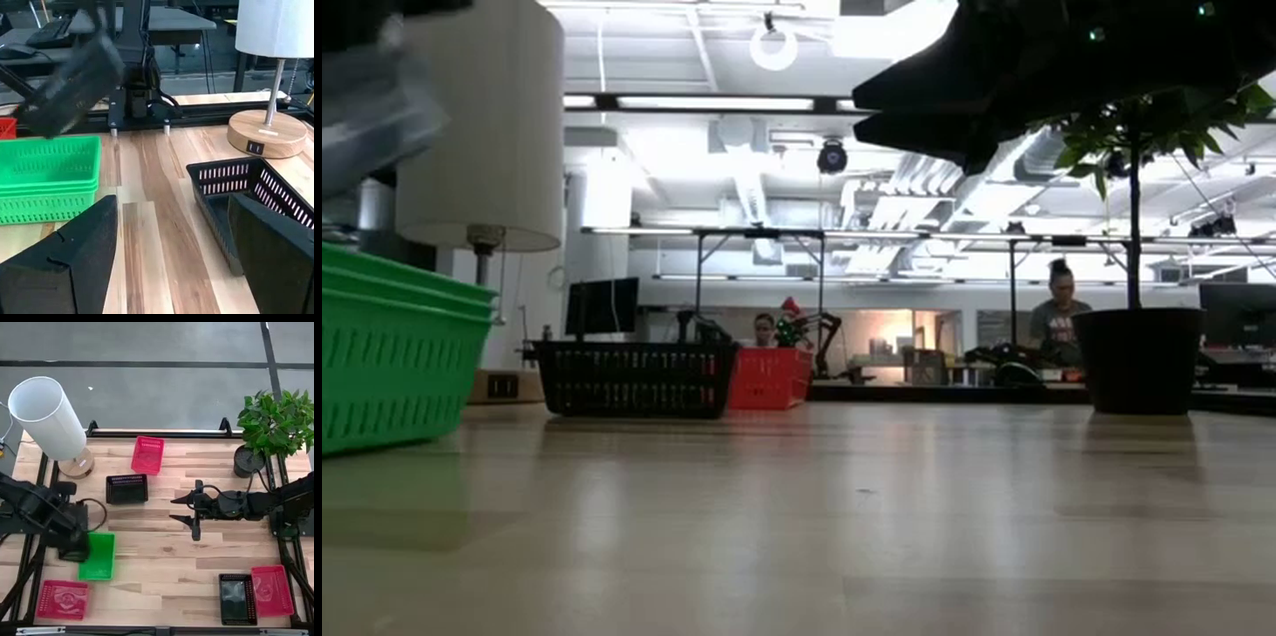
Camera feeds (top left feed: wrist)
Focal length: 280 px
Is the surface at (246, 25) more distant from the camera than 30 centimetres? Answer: Yes.
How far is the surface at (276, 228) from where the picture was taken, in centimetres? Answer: 7.5 centimetres.
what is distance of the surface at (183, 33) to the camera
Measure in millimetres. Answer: 900 millimetres.
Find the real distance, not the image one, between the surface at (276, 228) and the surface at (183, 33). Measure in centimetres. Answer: 92.2 centimetres.
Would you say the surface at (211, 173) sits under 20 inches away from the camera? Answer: Yes.
